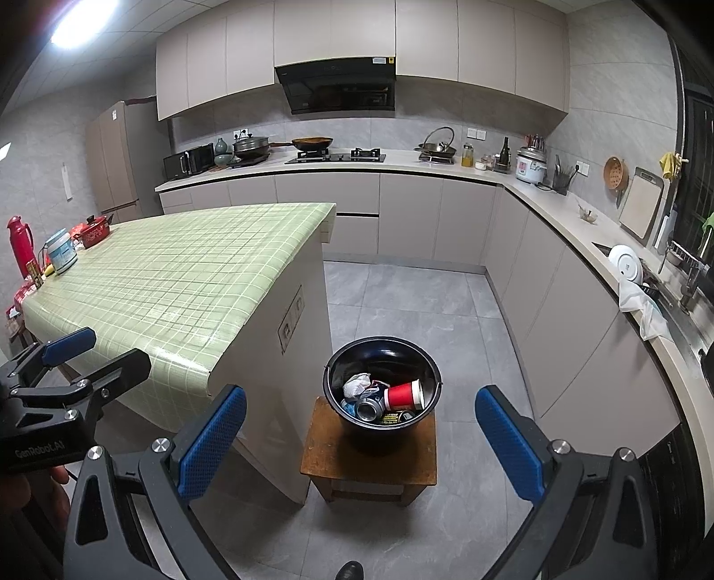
<question>Checking: how far is the black bucket at (353, 357) from my camera right now?
[a] 62 centimeters
[b] 29 centimeters</question>
<answer>a</answer>
<question>please estimate depth for the surface at (438, 169)
[a] 162 centimeters
[b] 281 centimeters</question>
<answer>a</answer>
<question>What's the length of the vector from the green checked cloth at (179, 286) to the surface at (163, 212)?
[a] 771 centimeters
[b] 433 centimeters
[c] 243 centimeters</question>
<answer>c</answer>
<question>Using depth, how far is the low wooden stool at (348, 460) from the surface at (438, 169)?
[a] 121 centimeters
[b] 174 centimeters</question>
<answer>b</answer>
<question>Let me know the depth of the surface at (221, 450).
[a] 5 centimeters
[b] 8 centimeters</question>
<answer>b</answer>
<question>how much further back is the red paper cup at (404, 395) compared to the green checked cloth at (179, 286)
[a] 6 centimeters
[b] 16 centimeters
[c] 10 centimeters
[d] 27 centimeters</question>
<answer>c</answer>
<question>Give me the range from the camera to the low wooden stool at (348, 460).
[a] 469 centimeters
[b] 121 centimeters
[c] 238 centimeters
[d] 61 centimeters</question>
<answer>d</answer>
